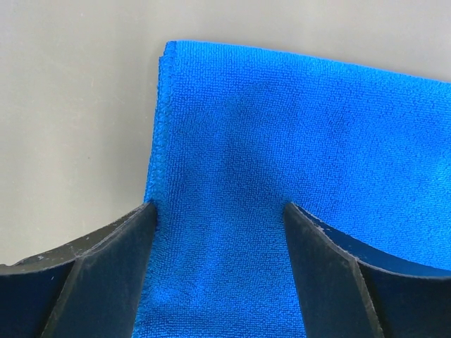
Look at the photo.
the cloth located at (219, 205) z distance from camera (centimeters) ... 13.8
